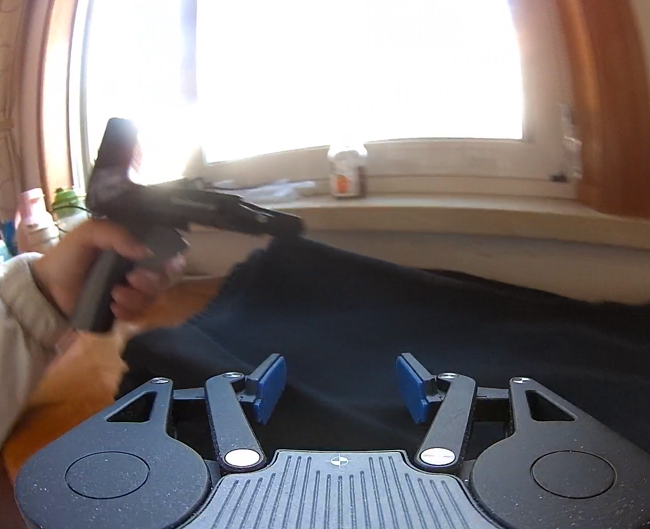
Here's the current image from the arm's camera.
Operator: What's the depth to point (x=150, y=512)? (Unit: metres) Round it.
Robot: 0.04 metres from the camera.
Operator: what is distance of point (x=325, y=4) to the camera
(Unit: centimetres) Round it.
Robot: It's about 48 centimetres away.
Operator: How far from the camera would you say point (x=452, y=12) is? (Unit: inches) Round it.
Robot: Looks like 16 inches.
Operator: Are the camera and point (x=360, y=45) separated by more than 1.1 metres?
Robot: No.
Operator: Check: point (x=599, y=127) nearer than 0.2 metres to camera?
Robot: No.
